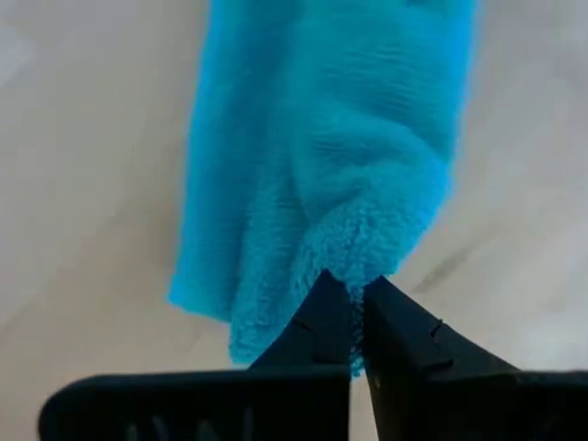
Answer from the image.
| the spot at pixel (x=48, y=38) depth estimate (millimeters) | 119 |
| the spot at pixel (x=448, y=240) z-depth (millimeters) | 144 |
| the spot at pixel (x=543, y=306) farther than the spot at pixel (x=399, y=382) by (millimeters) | 89 |
